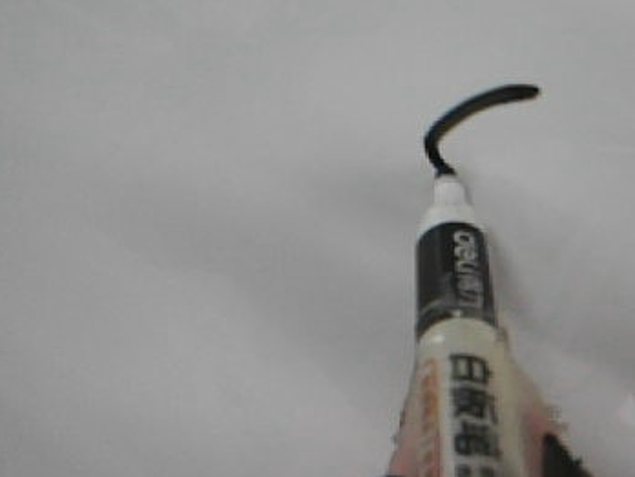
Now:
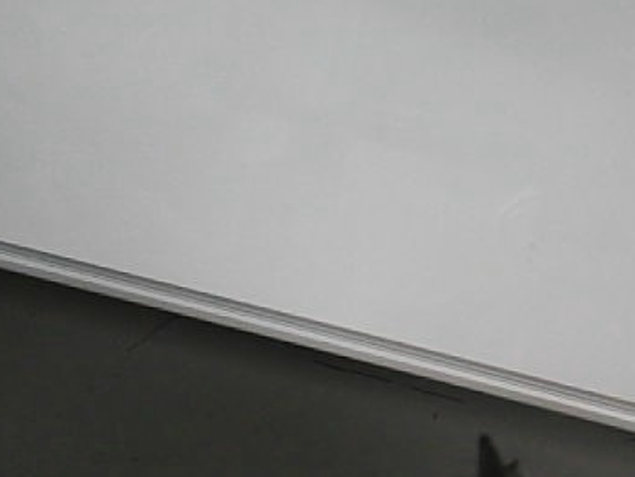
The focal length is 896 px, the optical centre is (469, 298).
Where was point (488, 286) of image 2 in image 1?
out of view
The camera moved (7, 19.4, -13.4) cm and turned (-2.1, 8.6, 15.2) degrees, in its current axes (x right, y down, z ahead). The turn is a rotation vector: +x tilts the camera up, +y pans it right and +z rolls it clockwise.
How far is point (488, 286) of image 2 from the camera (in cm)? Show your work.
Match in image 1: out of view, so can't triangulate
Depth ≈ 43.6 cm
